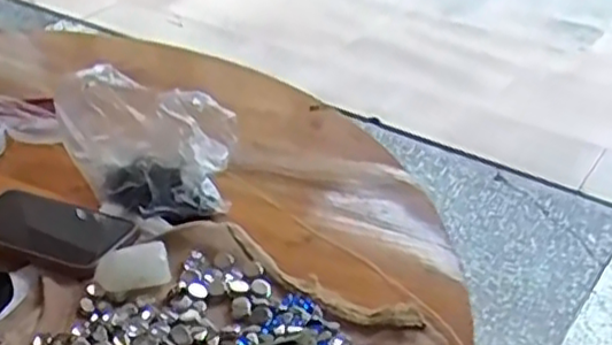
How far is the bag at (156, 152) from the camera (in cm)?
61.2
